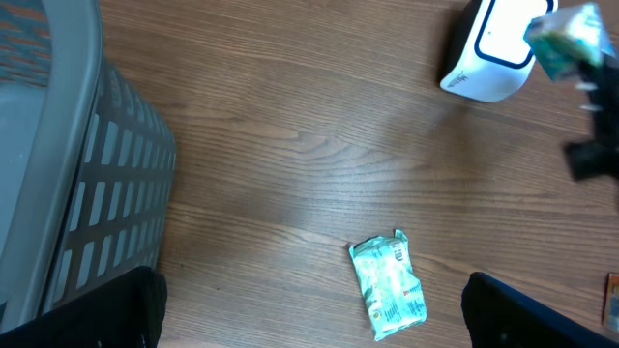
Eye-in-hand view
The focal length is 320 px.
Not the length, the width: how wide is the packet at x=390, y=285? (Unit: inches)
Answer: 2.6 in.
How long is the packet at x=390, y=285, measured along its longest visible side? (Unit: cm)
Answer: 11.3 cm.
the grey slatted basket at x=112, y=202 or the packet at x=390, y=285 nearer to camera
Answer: The grey slatted basket.
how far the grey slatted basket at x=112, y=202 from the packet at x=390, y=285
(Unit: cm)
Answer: 31.3 cm.
